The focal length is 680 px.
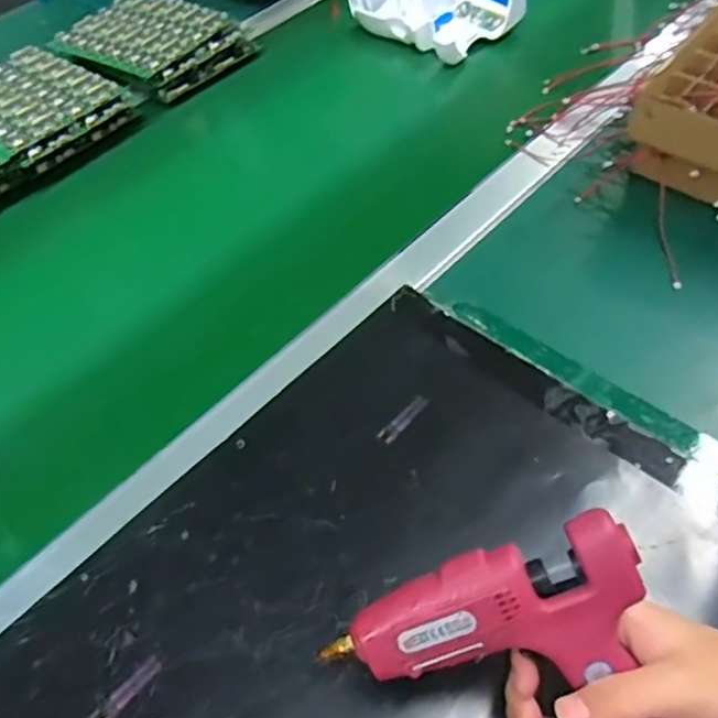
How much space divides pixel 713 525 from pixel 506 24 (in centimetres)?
62.4

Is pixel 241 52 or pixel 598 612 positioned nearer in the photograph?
pixel 598 612

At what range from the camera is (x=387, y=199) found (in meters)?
1.094

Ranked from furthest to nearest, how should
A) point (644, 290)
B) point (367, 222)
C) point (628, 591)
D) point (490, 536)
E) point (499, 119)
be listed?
point (367, 222), point (499, 119), point (644, 290), point (490, 536), point (628, 591)

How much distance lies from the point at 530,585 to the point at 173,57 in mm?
706

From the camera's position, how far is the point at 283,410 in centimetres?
50.5

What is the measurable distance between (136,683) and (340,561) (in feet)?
0.461

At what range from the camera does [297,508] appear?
0.454m

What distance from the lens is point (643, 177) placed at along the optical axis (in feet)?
2.128

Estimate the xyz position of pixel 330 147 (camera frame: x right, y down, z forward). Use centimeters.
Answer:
(-4.5, -33.6, 107.8)

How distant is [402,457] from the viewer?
0.475 metres

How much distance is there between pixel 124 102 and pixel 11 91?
0.418 feet

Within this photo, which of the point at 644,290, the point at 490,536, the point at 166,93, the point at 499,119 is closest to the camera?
the point at 490,536

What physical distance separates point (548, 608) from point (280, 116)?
922 millimetres

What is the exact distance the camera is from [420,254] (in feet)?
1.973

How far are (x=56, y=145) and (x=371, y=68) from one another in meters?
0.489

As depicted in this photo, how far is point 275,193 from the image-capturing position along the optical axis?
1.132 meters

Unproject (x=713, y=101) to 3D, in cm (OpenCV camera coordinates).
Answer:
(30.0, -21.8, 58.7)

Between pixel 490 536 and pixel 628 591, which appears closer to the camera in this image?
pixel 628 591

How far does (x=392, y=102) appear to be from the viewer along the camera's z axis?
101.2cm

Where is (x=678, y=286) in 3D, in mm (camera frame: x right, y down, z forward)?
(260, -59, 562)

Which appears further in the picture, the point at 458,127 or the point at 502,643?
the point at 458,127

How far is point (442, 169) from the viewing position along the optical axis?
103.3 centimetres
